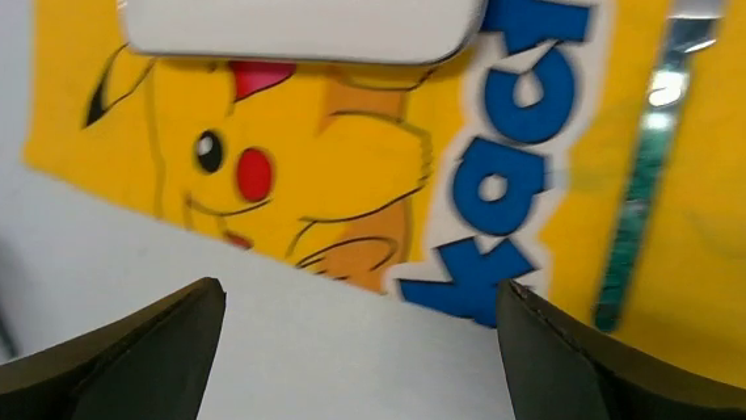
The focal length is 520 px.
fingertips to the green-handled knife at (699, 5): 17.9 cm
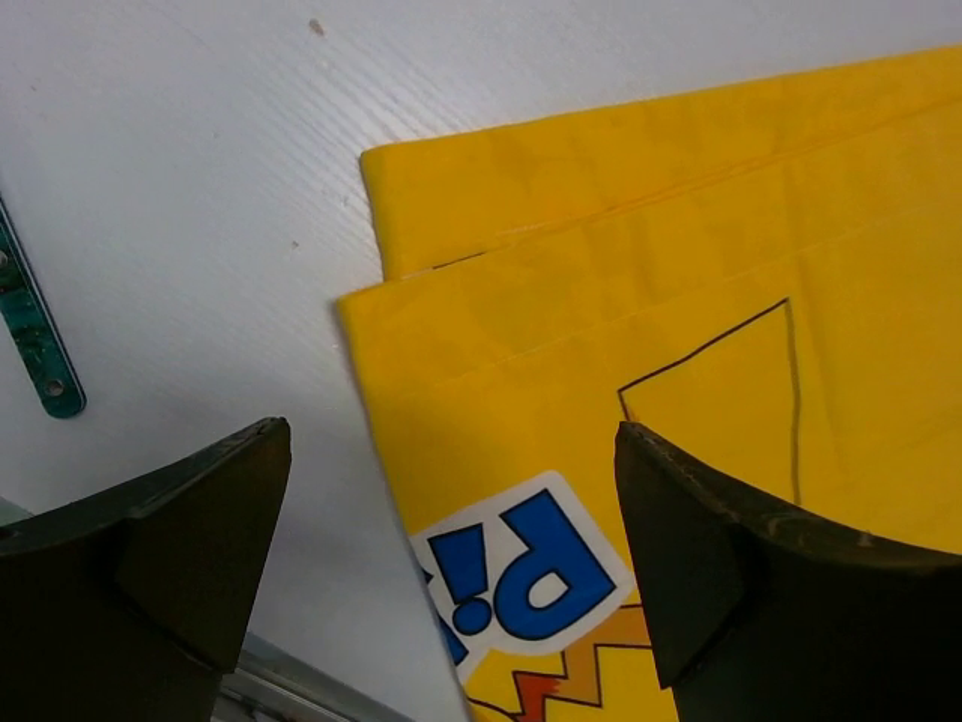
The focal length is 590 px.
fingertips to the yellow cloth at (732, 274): 18.3 cm
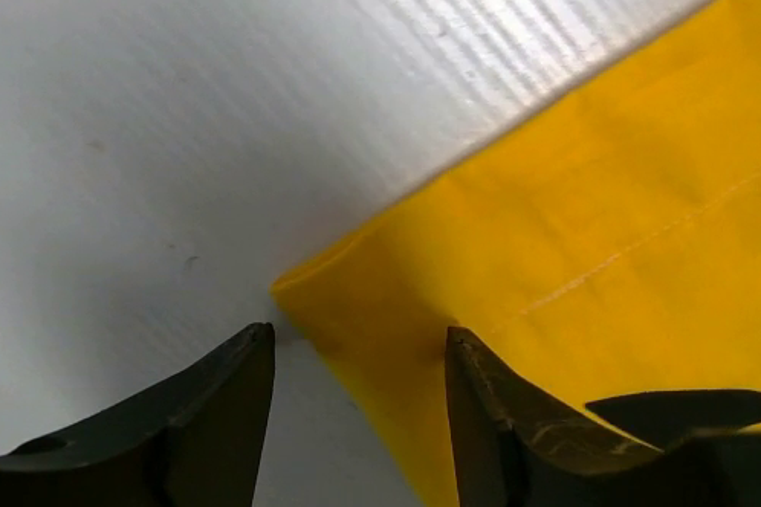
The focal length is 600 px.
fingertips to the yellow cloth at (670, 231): 8.1 cm
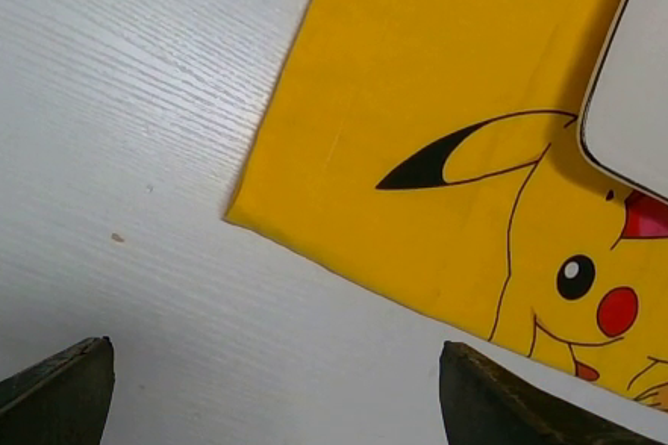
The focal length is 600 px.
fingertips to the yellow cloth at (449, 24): 25.3 cm
